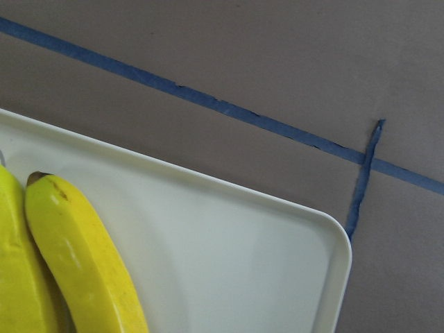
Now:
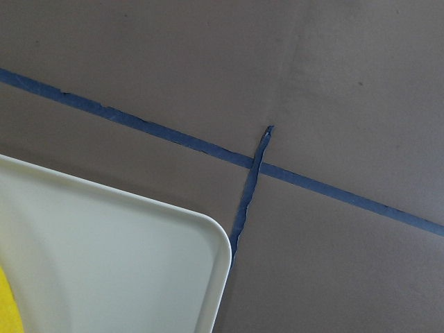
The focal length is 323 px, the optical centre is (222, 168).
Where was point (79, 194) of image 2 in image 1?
[197, 190]
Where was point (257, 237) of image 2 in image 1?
[370, 237]
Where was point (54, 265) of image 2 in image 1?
[174, 263]
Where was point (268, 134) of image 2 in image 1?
[379, 128]
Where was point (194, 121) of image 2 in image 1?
[305, 114]
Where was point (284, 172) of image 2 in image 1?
[395, 168]
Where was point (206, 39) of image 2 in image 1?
[315, 29]
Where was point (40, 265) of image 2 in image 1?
[160, 263]
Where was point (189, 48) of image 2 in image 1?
[299, 39]
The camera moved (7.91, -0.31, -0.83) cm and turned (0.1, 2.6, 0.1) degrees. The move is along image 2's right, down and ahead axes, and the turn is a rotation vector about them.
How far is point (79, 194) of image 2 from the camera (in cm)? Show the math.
In image 1: (197, 190)
Lens distortion: small
With the camera's turn undone = (197, 190) rotated by (-0.1, -2.6, -0.1) degrees = (182, 191)
Parallax in x = 182 - 79 = 103 px
Pixels from centre = 182 - 222 = -40 px
Depth = (focal length · move right - pixels from centre · move ahead) / parallax = (323 · 7.91 - (-40) · (-0.83)) / 103 = (2554.93 - 33.2) / 103 = 2521.73 / 103 = 24.5 cm
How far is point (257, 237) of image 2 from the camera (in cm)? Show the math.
In image 1: (370, 237)
Lens distortion: small
With the camera's turn undone = (370, 237) rotated by (-0.1, -2.6, -0.1) degrees = (353, 236)
Parallax in x = 353 - 257 = 96 px
Pixels from centre = 353 - 222 = 131 px
Depth = (focal length · move right - pixels from centre · move ahead) / parallax = (323 · 7.91 - 131 · (-0.83)) / 96 = (2554.93 - (-108.73)) / 96 = 2663.66 / 96 = 27.7 cm
